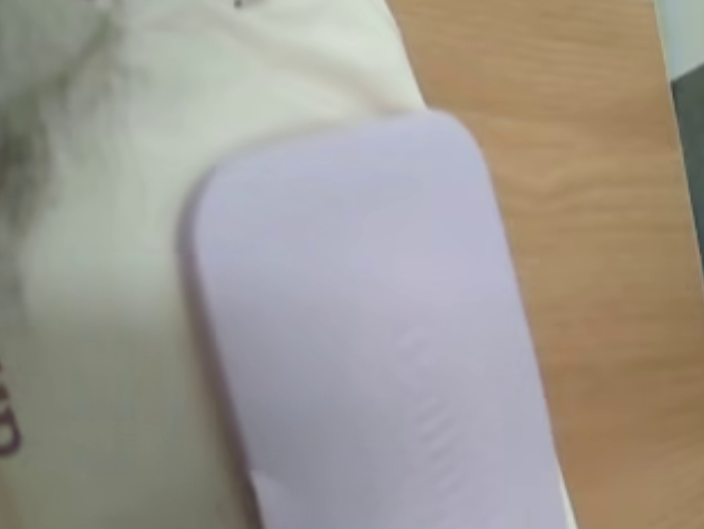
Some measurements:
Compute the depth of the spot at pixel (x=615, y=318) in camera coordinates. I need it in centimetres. 31.5 cm.
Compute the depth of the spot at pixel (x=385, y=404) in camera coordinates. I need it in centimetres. 14.7 cm.
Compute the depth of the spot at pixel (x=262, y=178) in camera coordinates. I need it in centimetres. 13.7 cm.
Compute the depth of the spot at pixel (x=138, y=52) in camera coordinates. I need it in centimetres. 13.0 cm.
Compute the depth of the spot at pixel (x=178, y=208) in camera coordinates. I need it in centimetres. 12.8 cm.
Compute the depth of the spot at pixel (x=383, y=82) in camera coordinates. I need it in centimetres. 16.1 cm.
